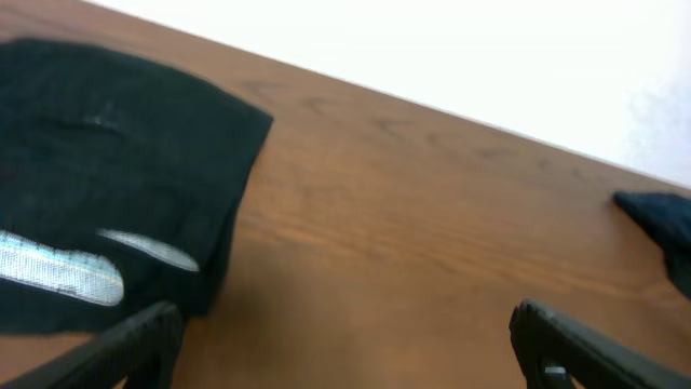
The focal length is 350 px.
| the spot at (x=400, y=99) depth value | 61 cm. |
| the spot at (x=400, y=99) to the spot at (x=415, y=83) dist | 4 cm. |
| the spot at (x=454, y=225) rearward offset from the spot at (x=188, y=349) | 19 cm. |
| the spot at (x=157, y=191) depth estimate | 26 cm. |
| direct distance the spot at (x=454, y=225)–the spot at (x=188, y=349) | 32 cm. |
| distant one of the spot at (x=415, y=83), the spot at (x=230, y=357) | The spot at (x=415, y=83). |
| the spot at (x=145, y=374) distance from lens | 8 cm. |
